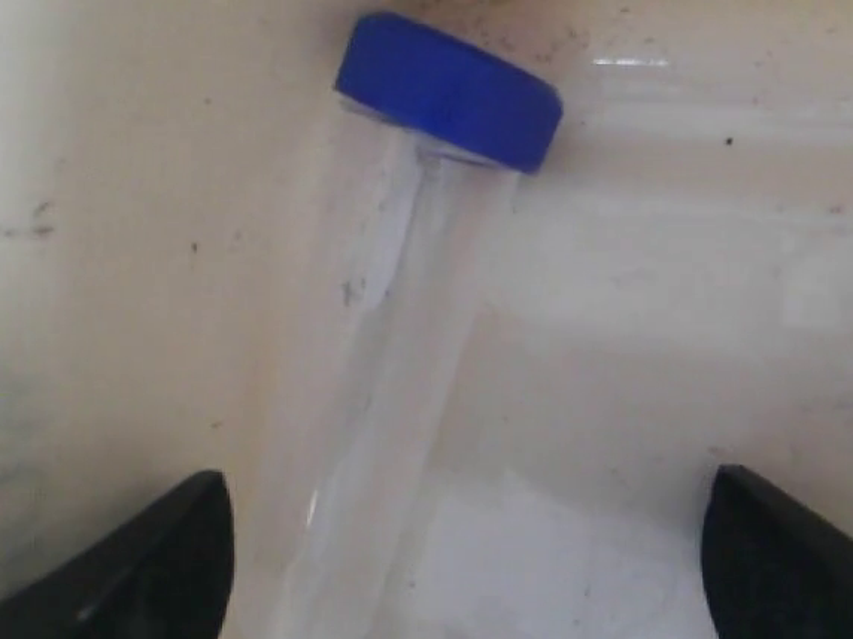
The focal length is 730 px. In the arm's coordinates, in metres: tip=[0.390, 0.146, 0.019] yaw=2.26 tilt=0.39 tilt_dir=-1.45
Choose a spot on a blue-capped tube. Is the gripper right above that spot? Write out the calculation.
Blue-capped tube: at (391, 402)
Spot straight below the gripper: (499, 486)
Offset right in the picture ≈ -0.021 m
Offset up in the picture ≈ 0.014 m
Picture right, in the arm's axes = (cos(yaw), sin(yaw)) = (cos(2.26), sin(2.26)) = (-0.636, 0.772)
Picture up, in the arm's axes = (-sin(yaw), cos(yaw)) = (-0.772, -0.636)
Move = offset right × picture right + offset up × picture up = -0.021 × (-0.636, 0.772) + 0.014 × (-0.772, -0.636) = (0.003, -0.025) m
Goal = tip + move = (0.390, 0.146) + (0.003, -0.025) = (0.393, 0.121) m
Length of the move = √(0.003² + (-0.025)²) = 0.025 m
Lined up (within 0.02 m)? 0.025 ≥ 0.02, so no
